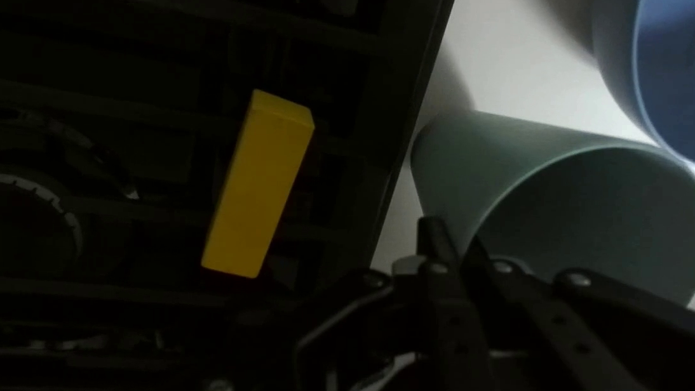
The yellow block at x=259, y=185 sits 0.198 m from the camera.
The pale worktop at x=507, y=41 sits 0.251 m from the camera.
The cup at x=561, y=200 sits 0.209 m from the camera.
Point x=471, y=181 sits 0.161 m from the camera.
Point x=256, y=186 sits 0.198 m from the camera.
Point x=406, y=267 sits 0.138 m from the camera.
